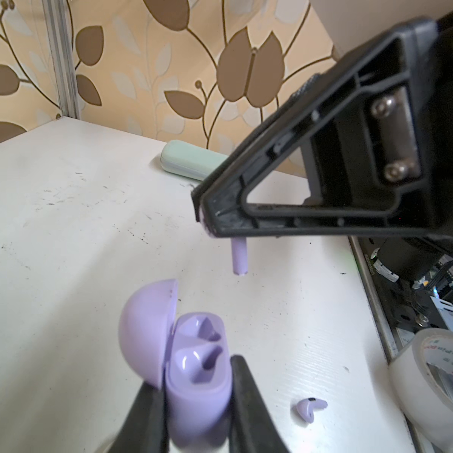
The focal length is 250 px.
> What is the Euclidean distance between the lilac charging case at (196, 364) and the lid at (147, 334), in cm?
Around 1.8 cm.
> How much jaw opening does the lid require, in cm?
Around 1.8 cm.
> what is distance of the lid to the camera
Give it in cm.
Around 8.1 cm.
